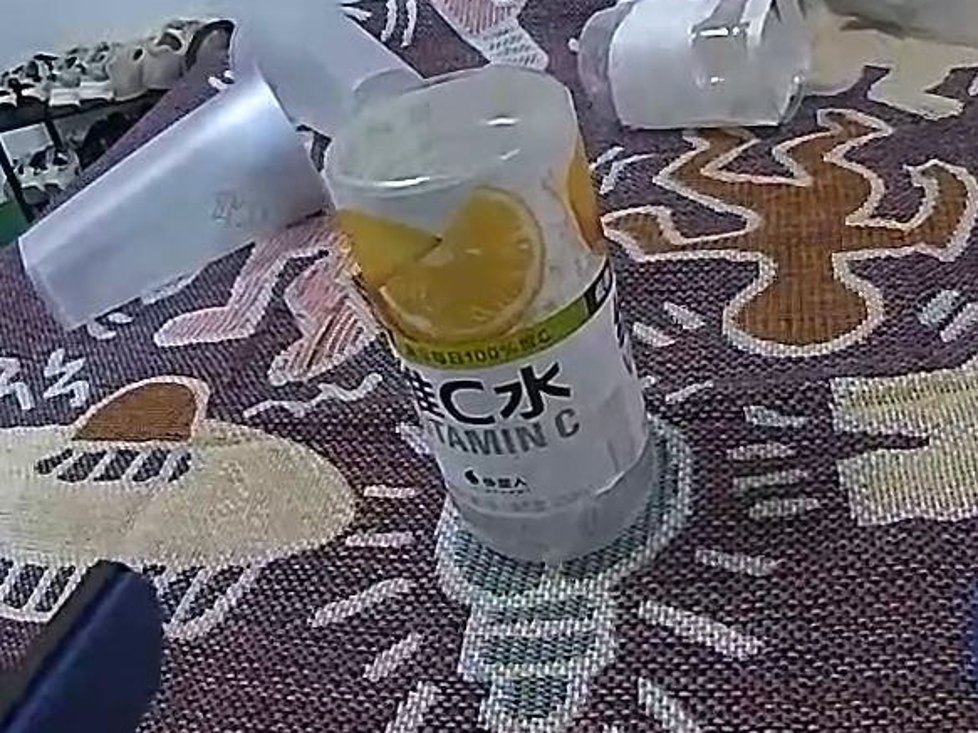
Operator: Could you tell me whether the lemon-label cup would fit into a gap 1 in wide? Return JSON.
Robot: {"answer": false}
Operator: Measure longest side of the lemon-label cup. In inches, please. Return JSON.
Robot: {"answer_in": 5.5}
Operator: Along the viewing direction, how far away is the lemon-label cup? In inches, please. Return JSON.
Robot: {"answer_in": 9.0}
